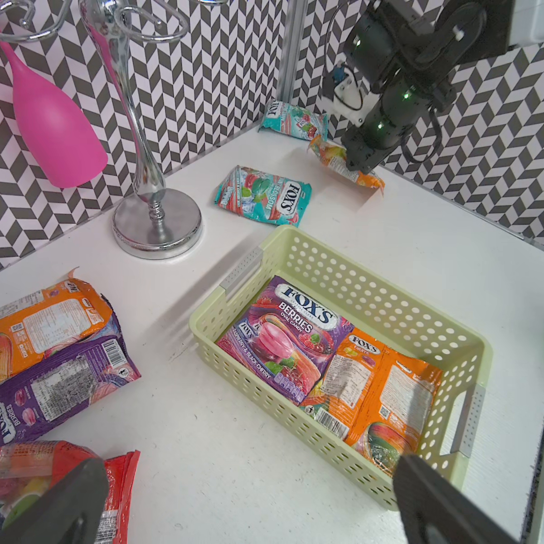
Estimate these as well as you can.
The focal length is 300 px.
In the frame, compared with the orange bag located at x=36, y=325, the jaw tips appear lower.
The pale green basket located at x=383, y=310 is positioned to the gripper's right.
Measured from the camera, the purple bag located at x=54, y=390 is 14 inches away.
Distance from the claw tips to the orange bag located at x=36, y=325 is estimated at 14 inches.
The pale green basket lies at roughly 16 inches from the camera.
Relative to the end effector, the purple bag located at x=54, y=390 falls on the left.
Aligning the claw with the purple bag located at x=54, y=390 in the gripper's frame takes 8 inches to the left and 6 inches down.
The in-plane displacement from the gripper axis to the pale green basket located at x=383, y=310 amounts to 8 inches to the right and 5 inches down.
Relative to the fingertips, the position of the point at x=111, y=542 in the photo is lower.
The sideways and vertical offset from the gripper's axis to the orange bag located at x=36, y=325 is 9 inches to the left and 4 inches down.
